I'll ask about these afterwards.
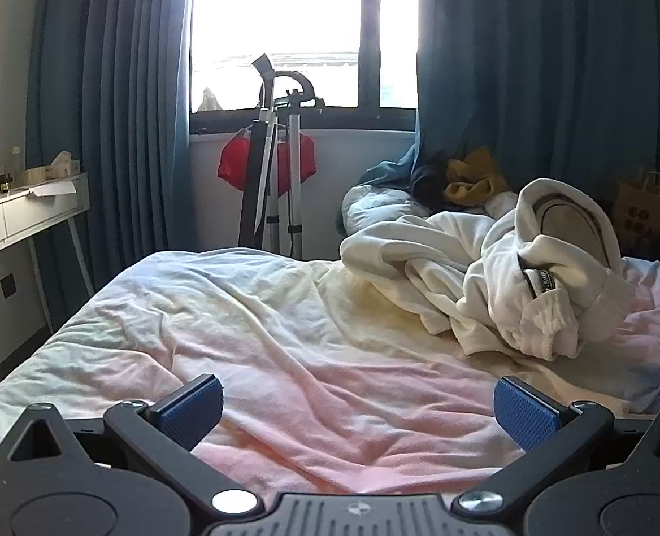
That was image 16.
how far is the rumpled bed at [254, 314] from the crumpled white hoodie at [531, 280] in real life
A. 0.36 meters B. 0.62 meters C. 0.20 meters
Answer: A.
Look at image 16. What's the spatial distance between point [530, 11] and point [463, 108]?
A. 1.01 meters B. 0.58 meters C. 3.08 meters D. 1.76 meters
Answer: B.
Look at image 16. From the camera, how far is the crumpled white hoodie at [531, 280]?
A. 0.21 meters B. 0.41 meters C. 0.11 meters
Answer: B.
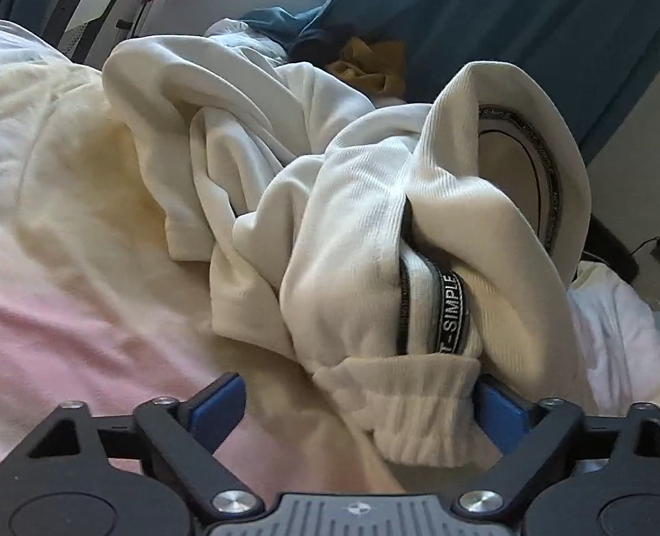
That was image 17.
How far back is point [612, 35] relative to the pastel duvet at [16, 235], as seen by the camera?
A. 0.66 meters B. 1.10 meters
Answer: B.
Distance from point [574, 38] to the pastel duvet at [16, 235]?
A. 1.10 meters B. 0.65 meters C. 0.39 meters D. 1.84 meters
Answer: D.
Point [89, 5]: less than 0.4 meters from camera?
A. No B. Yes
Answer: A.
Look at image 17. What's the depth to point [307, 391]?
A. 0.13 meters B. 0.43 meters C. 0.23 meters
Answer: C.
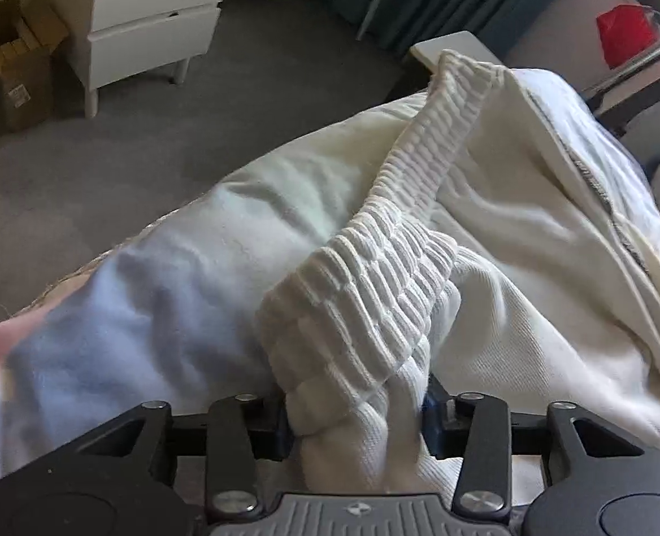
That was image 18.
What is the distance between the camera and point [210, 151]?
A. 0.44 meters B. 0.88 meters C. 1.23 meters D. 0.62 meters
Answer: C.
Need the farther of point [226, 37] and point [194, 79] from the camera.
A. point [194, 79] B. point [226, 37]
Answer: B.
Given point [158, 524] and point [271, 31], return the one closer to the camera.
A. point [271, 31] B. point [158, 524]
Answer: B.
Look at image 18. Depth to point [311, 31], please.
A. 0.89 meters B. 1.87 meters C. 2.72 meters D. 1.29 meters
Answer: B.
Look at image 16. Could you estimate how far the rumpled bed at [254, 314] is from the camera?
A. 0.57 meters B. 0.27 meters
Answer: A.
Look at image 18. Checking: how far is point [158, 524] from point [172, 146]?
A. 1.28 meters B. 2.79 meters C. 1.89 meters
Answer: A.
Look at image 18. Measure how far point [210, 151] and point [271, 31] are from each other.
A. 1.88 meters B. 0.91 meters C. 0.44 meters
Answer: B.
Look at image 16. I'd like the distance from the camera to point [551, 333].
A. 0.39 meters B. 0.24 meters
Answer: A.
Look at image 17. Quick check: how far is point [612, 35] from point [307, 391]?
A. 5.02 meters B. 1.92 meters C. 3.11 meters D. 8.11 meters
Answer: B.
